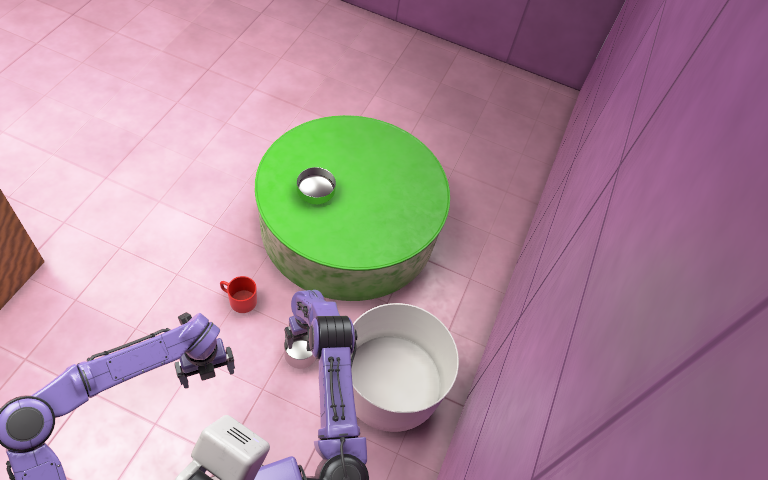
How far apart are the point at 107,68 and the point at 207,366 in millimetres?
1688

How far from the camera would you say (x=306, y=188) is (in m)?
2.038

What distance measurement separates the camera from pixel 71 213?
7.015 feet

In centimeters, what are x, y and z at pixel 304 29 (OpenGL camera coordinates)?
(-35.6, 94.3, -282.0)

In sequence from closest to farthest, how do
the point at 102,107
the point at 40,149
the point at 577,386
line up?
1. the point at 577,386
2. the point at 40,149
3. the point at 102,107

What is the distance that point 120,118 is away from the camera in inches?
94.45

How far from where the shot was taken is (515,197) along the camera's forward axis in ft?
7.939

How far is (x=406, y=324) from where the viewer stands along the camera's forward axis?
194.5cm

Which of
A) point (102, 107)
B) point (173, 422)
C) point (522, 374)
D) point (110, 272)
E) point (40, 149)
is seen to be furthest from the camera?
point (102, 107)

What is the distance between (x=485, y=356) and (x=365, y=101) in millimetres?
1225

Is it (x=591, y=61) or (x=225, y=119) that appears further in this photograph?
(x=591, y=61)

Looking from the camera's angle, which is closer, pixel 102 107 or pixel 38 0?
pixel 102 107

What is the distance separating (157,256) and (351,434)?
1.129 meters

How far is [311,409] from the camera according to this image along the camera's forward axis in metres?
1.863

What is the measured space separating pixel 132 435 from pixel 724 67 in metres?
1.691

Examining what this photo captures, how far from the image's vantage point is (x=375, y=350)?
1.988 metres

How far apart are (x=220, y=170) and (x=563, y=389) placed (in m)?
1.810

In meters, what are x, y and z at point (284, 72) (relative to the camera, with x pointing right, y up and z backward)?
(-0.419, 0.705, -2.649)

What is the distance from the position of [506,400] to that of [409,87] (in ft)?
5.921

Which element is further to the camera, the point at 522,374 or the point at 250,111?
the point at 250,111

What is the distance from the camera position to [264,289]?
2.067m

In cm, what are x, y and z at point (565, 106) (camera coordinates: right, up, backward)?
(79.2, 58.2, -274.6)

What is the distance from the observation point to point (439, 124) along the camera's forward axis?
2.590 m
